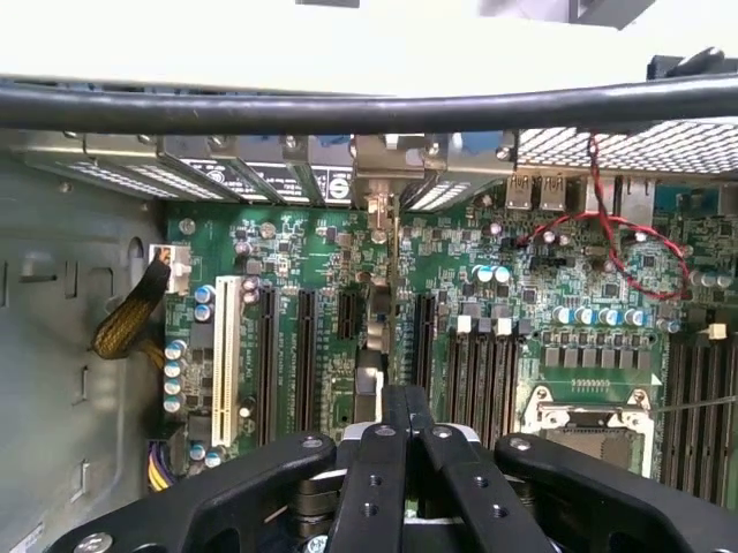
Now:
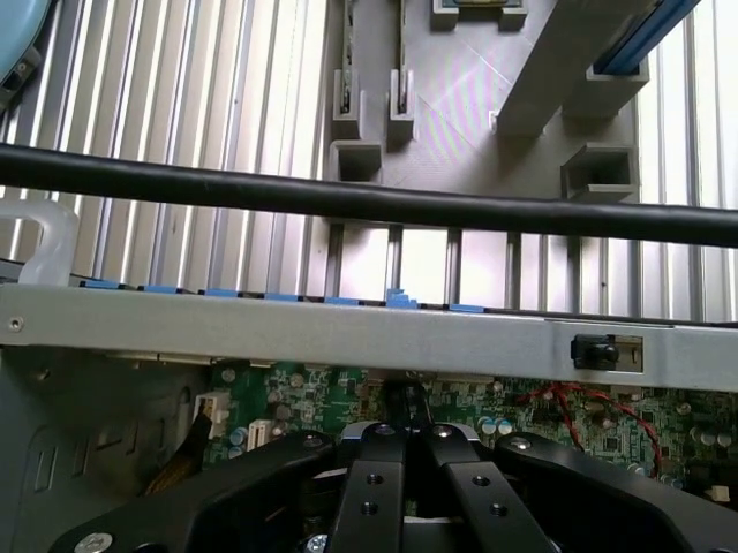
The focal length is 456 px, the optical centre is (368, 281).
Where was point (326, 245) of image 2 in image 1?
hidden
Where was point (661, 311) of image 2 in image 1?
hidden
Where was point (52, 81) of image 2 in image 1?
out of view
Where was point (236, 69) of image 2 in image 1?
out of view
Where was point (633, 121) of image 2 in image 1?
out of view
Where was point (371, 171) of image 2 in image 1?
out of view
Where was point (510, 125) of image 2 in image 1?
out of view
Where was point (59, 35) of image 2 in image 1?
out of view
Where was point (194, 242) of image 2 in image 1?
hidden
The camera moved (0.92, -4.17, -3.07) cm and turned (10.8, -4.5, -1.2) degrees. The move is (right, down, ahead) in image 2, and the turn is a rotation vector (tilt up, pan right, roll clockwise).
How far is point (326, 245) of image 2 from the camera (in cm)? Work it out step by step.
Match in image 1: hidden, so can't triangulate
Depth ≈ 30.2 cm
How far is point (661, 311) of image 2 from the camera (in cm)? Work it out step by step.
Match in image 1: hidden, so can't triangulate
Depth ≈ 29.2 cm
